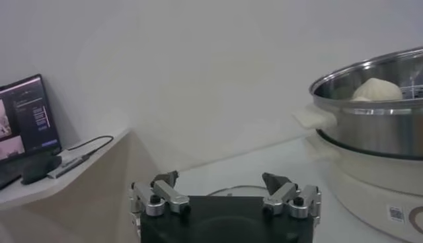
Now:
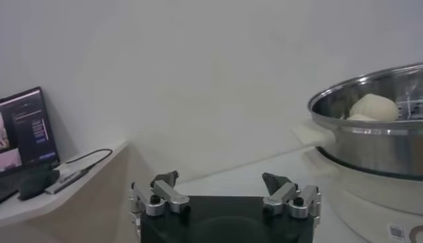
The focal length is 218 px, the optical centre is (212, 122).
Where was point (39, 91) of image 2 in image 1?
[40, 78]
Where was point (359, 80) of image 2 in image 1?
[363, 65]
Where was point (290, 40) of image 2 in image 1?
[293, 26]
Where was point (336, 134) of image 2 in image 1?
[338, 116]
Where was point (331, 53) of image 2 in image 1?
[334, 39]
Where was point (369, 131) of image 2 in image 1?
[372, 112]
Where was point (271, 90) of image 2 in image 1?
[272, 77]
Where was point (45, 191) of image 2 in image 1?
[48, 175]
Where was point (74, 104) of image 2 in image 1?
[75, 92]
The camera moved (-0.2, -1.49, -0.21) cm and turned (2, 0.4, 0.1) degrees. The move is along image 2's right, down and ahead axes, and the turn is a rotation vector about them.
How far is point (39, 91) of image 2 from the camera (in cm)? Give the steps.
In image 1: (40, 78)
Lens distortion: small
Corrected for the turn = (40, 78) rotated by (-2, -0.4, -0.1) degrees = (39, 86)
Disparity in y = 86 - 91 = -5 px, too small to triangulate
Depth ≈ 70.3 cm
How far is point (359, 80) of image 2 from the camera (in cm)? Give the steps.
In image 1: (363, 65)
Lens distortion: small
Corrected for the turn = (363, 65) rotated by (-2, -0.4, -0.1) degrees = (359, 73)
Disparity in y = 73 - 80 = -7 px, too small to triangulate
Depth ≈ 43.7 cm
